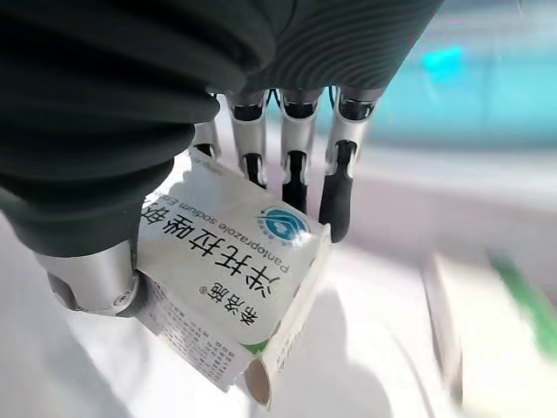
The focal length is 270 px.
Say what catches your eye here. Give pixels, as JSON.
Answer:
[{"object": "box", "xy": [236, 278]}]

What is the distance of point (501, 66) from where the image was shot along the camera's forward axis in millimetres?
136
